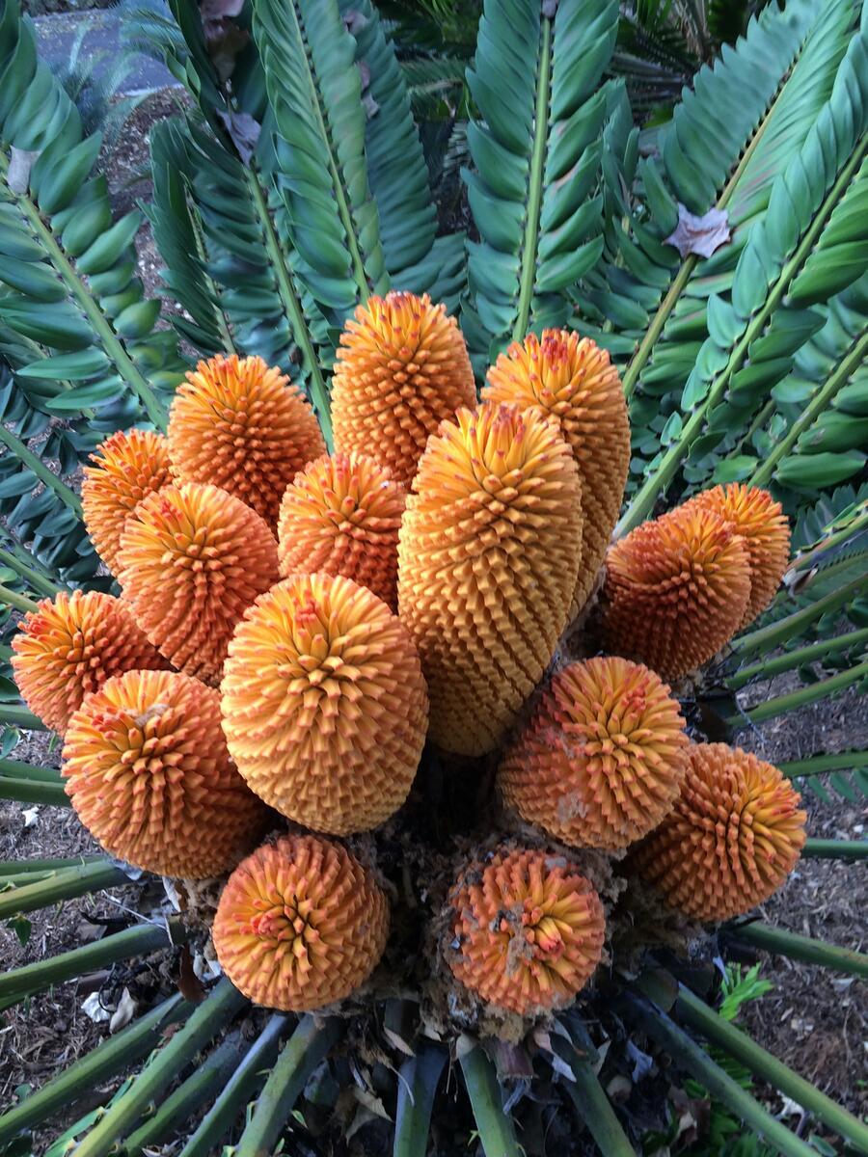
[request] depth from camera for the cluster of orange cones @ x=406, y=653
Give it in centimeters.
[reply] Approximately 95.0 cm.
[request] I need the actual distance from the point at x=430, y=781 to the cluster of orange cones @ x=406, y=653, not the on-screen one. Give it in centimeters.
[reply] Close to 28.8 cm.
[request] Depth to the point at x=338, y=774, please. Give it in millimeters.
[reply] Close to 933 mm.
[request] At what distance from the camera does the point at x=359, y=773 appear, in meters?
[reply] About 0.945 m.
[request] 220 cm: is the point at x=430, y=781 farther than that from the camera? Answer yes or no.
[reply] No
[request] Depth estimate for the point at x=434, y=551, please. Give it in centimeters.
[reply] Maybe 94.1 cm.
